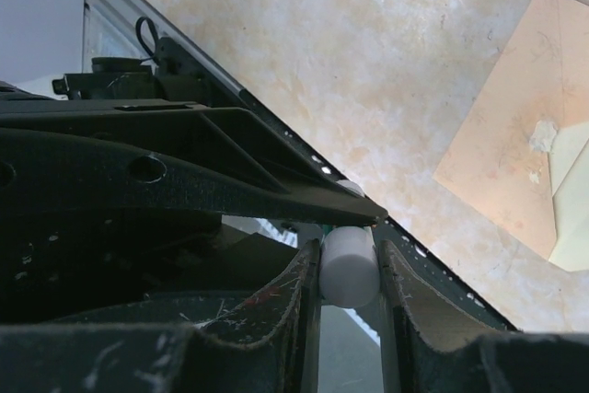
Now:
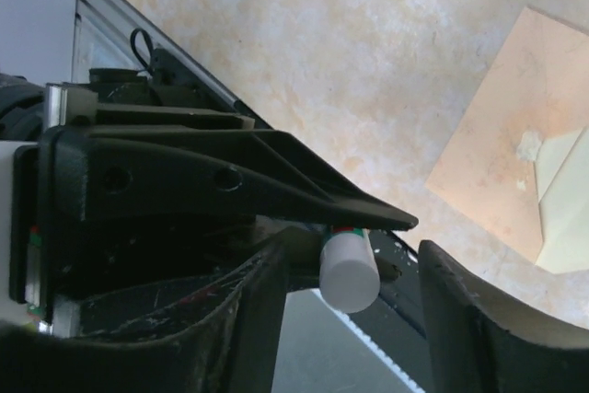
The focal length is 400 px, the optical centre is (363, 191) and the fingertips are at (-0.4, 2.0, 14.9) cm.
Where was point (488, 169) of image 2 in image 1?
[499, 160]
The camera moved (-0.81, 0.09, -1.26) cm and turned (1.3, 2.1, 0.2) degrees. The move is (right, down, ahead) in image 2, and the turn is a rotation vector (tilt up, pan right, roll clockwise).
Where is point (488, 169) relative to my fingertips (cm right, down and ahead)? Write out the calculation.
In image 1: (499, 160)
Lens distortion: small
Without the rotation = (499, 160) rotated by (-1.3, -2.1, -0.2) degrees = (483, 169)
Shift in x = 483 - 488 = -5 px, too small to triangulate
Depth by eye ~ 32.1 cm
Right of the camera = (x - centre x) * depth / focal length = (488 - 363) * 32.1 / 400 = 10.0 cm
Down from the camera = (y - centre y) * depth / focal length = (169 - 191) * 32.1 / 400 = -1.8 cm
Offset = (right, down, depth) - fingertips = (10.0, -1.8, 32.1) - (-0.4, 2.0, 14.9) = (10.4, -3.8, 17.2) cm
Is that point where the fingertips would close? no
